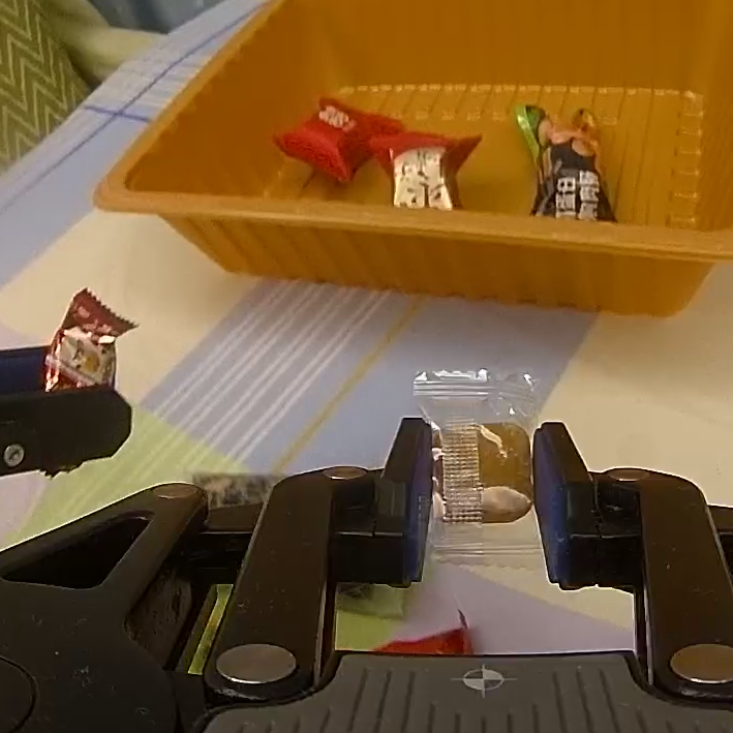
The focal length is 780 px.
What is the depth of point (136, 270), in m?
0.363
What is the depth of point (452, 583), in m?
0.226
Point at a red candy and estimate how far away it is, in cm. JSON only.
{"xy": [331, 140], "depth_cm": 37.4}
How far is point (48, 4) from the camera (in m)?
1.095
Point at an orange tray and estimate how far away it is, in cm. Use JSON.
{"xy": [665, 51], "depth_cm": 39.5}
